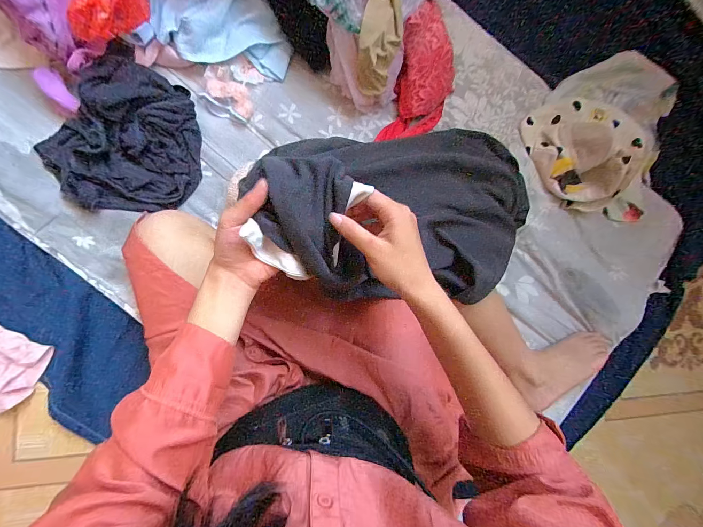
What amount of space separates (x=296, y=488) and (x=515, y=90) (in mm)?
826

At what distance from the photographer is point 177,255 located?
1.451ft

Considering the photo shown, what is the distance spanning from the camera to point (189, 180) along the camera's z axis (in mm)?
564

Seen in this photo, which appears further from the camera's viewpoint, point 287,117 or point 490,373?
point 287,117

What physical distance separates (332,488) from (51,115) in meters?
0.71

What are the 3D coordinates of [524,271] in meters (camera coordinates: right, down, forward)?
(0.364, 0.016, 0.669)

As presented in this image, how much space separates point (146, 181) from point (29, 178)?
0.18 m

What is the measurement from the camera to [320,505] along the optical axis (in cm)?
25.7

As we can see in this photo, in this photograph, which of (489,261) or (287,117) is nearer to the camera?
(489,261)

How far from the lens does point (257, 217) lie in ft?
0.98

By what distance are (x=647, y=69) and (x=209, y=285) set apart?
0.95 metres

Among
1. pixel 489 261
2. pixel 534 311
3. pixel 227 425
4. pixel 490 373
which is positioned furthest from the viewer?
pixel 534 311

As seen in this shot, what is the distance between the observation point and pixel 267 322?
1.493 ft

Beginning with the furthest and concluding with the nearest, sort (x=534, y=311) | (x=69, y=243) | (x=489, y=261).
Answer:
(x=534, y=311)
(x=69, y=243)
(x=489, y=261)

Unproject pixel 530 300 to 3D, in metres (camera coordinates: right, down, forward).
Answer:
(0.373, 0.077, 0.661)

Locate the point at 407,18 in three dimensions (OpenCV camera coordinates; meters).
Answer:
(0.098, -0.428, 0.555)

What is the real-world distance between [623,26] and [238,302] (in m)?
0.94

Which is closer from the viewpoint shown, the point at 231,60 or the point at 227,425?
the point at 227,425

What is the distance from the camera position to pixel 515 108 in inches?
27.36

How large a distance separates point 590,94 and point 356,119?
0.52m

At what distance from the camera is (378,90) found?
1.889 ft

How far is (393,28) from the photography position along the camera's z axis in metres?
0.53

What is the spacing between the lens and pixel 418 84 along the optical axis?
1.973ft
